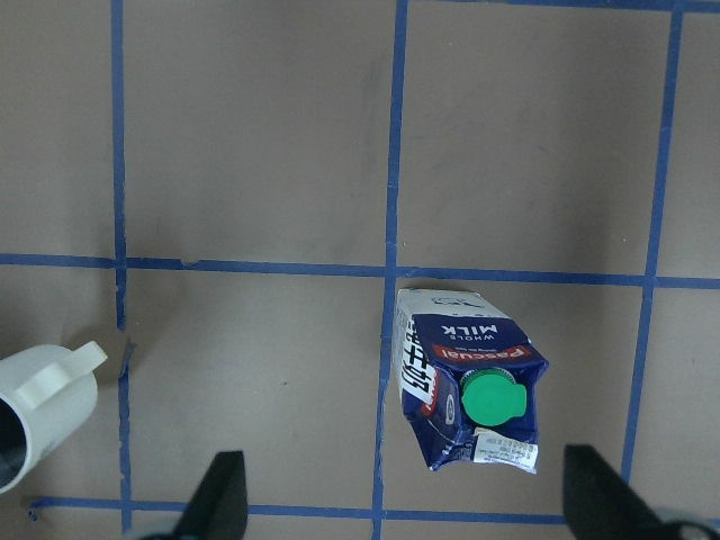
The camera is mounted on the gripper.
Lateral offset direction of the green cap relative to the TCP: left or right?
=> Right
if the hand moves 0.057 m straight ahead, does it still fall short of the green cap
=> Yep
